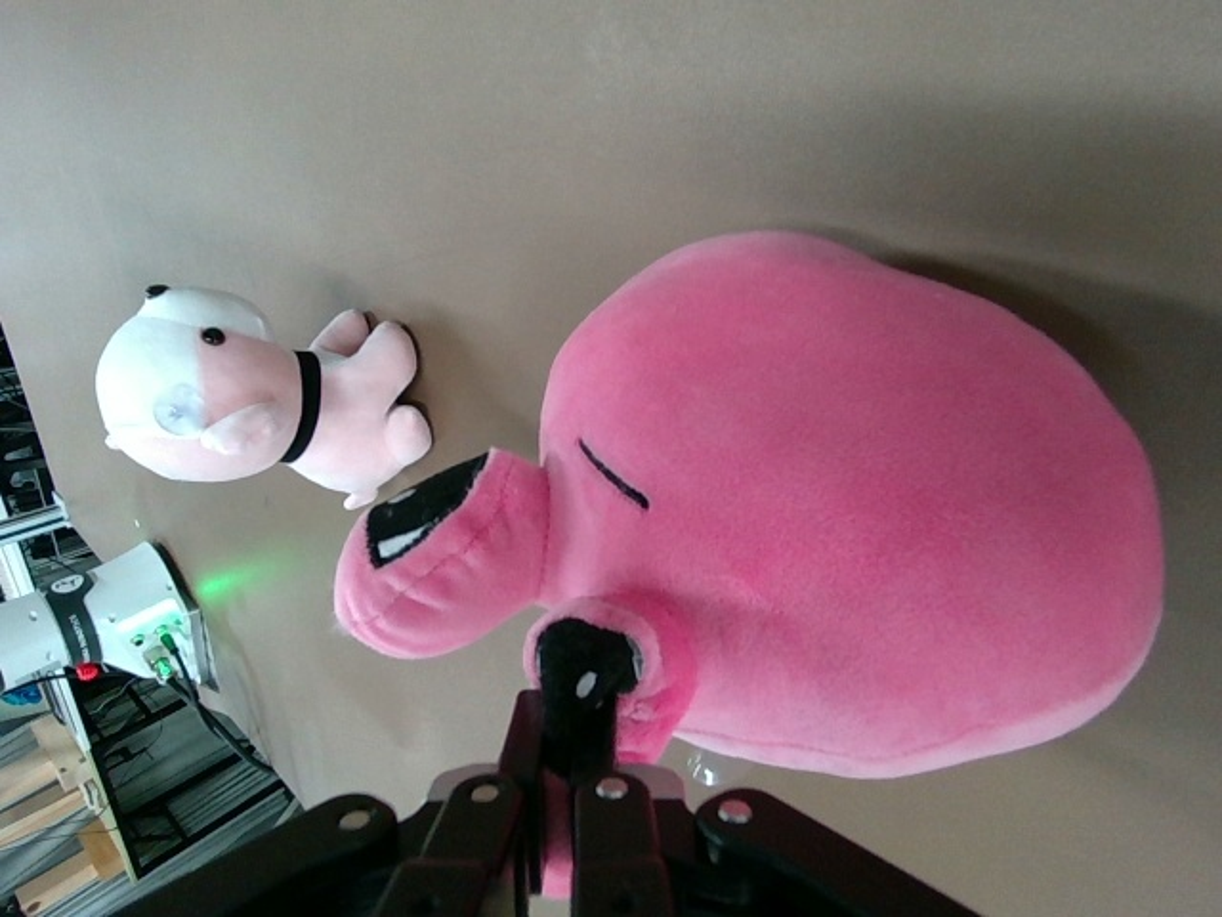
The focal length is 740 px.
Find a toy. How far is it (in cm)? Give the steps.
Pixel: (833, 520)
Edge pixels: (543, 413), (1129, 678)
Size in pixels = sqrt((1129 - 543)**2 + (678 - 413)**2) = 643 px
True size ~ 17.3 cm
Distance from the camera = focal length * true size / size in pixels = 740 * 17.3 / 643 = 19.9 cm
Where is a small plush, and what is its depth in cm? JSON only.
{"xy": [205, 400], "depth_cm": 39.2}
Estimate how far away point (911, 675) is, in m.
0.18
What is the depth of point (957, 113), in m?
0.24
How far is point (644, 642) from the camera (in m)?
0.16
